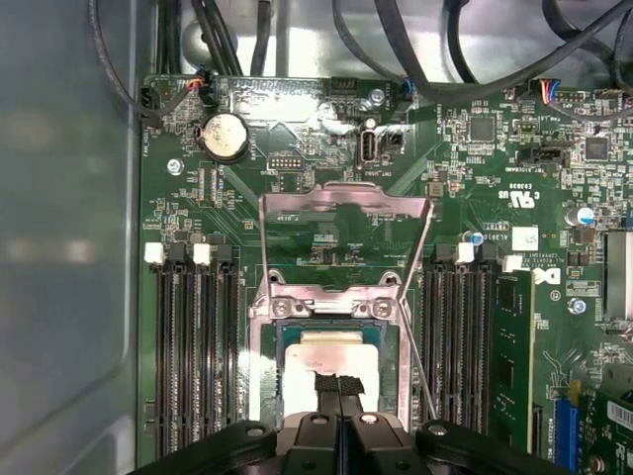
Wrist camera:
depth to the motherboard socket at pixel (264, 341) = 18.3 centimeters
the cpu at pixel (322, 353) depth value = 17.9 centimeters
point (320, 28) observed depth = 20.0 centimeters
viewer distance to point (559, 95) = 19.1 centimeters
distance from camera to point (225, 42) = 19.4 centimeters
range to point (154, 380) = 18.2 centimeters
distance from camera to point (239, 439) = 9.8 centimeters
